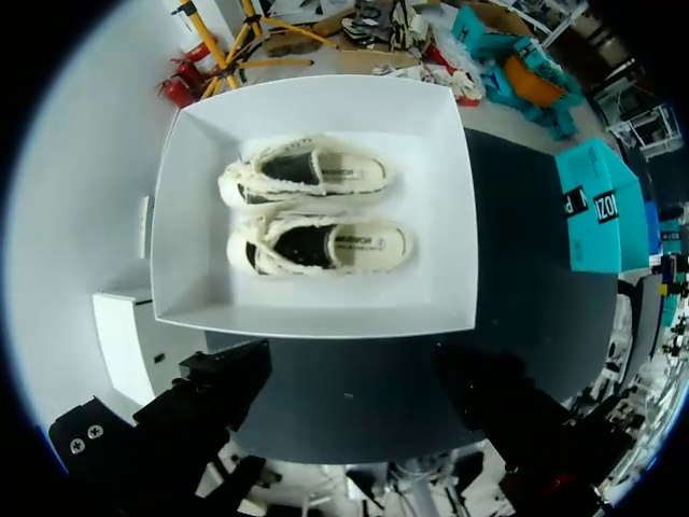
Zoomed in at the bottom of this image and scrolling up, which of the shoe located at (285, 245) or the white shoebox located at (405, 121) comes into view first? -> the shoe
Which should a helper touch first if told to work through the objects from left to right in this photo, the white shoebox located at (405, 121) or the shoe located at (285, 245)? -> the shoe
Ranking the objects by how close they appear to the image's bottom edge, closest first, does the white shoebox located at (405, 121) rank above the shoe located at (285, 245)? -> no
